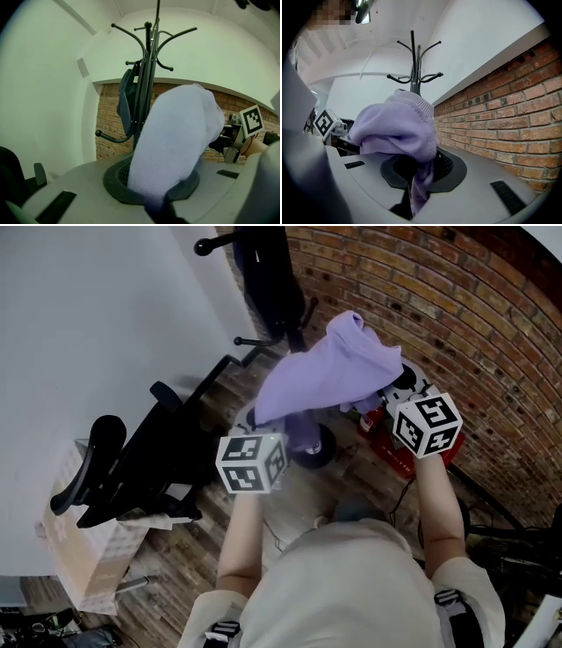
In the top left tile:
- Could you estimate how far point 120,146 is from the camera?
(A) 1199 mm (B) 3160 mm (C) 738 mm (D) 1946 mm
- (C) 738 mm
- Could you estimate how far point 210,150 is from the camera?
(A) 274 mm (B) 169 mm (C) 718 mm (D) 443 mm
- (D) 443 mm
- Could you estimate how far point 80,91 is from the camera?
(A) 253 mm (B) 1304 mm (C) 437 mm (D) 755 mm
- (D) 755 mm
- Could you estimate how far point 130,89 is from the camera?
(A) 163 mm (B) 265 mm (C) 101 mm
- (B) 265 mm
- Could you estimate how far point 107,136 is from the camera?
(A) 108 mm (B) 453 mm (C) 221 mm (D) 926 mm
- (C) 221 mm
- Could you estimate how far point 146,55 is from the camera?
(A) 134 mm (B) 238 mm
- (B) 238 mm
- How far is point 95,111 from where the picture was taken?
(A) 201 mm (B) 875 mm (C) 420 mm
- (B) 875 mm
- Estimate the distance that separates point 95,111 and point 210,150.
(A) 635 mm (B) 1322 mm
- (B) 1322 mm
